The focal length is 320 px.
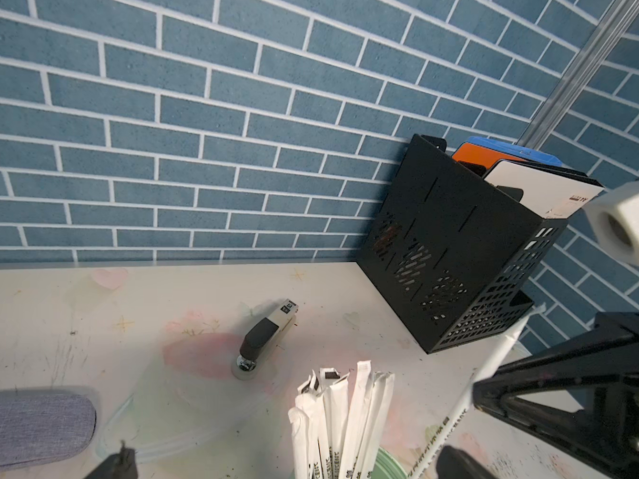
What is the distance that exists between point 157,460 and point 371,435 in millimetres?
260

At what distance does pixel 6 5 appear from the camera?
0.31 metres

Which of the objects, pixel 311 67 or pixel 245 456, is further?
pixel 311 67

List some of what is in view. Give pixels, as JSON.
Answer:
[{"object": "pinched straw", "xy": [444, 426]}]

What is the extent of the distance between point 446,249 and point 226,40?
42.9 centimetres

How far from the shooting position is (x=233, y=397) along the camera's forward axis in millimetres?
393

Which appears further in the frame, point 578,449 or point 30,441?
point 30,441

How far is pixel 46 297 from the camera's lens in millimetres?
401

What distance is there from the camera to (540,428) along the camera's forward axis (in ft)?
0.54

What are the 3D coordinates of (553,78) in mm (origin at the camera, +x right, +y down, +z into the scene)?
(439, -281, 697)

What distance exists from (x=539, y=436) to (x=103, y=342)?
1.484 feet

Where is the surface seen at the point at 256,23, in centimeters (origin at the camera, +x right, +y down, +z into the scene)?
(-8.2, -25.1, 42.3)

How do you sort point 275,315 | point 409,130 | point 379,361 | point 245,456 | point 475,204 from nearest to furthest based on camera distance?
point 245,456 < point 275,315 < point 475,204 < point 379,361 < point 409,130

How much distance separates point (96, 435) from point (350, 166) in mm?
532

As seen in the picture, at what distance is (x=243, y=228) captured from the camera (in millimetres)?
588

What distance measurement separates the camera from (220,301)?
1.674 ft

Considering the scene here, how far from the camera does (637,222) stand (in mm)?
155

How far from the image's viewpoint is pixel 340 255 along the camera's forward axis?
29.15 inches
